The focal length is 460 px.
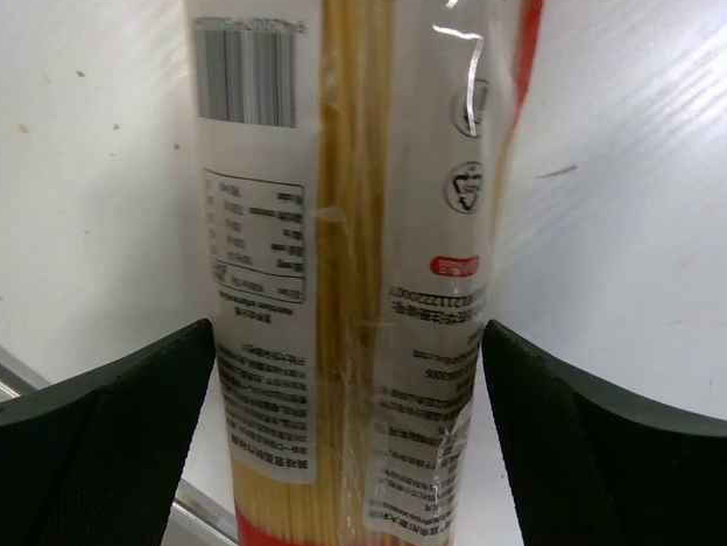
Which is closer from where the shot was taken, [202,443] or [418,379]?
[418,379]

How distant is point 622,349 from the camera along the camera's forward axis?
0.506ft

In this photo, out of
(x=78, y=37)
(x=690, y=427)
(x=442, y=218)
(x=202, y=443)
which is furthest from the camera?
(x=202, y=443)

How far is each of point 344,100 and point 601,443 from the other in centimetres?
7.8

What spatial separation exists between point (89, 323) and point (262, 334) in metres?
0.07

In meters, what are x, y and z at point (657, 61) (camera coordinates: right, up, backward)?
(0.076, 0.055, -0.118)

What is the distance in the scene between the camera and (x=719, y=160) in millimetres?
128

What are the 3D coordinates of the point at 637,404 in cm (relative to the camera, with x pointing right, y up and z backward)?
(5.0, -2.4, -8.1)

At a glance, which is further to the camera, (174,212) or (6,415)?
(174,212)

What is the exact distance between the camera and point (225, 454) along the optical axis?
175 millimetres

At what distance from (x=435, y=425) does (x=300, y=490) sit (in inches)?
2.01

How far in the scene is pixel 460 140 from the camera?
8.9 cm

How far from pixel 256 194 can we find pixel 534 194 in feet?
0.26

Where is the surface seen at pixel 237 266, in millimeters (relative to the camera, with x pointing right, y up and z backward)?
(-31, 2, -114)

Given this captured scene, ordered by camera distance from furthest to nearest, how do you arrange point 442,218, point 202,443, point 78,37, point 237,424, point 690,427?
1. point 202,443
2. point 237,424
3. point 78,37
4. point 442,218
5. point 690,427

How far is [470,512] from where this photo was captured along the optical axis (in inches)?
7.40

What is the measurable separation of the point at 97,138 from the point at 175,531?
0.17 meters

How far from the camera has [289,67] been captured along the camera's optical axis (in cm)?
9.1

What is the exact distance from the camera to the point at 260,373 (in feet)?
0.41

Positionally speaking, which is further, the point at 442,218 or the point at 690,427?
the point at 442,218

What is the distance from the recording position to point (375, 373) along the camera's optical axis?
0.12m

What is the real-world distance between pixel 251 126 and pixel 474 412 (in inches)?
4.89

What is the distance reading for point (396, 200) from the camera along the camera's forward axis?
95mm
